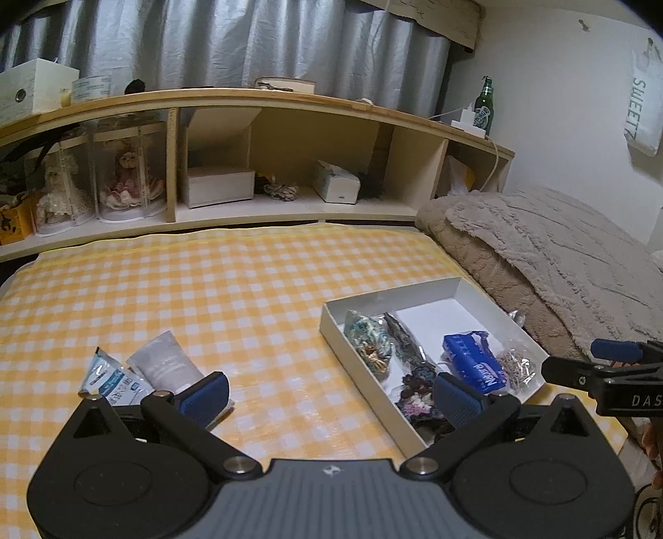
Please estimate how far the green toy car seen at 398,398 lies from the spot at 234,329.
I can't see the green toy car here.
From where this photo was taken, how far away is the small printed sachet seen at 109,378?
29.8 cm
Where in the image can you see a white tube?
166,365
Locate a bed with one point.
207,282
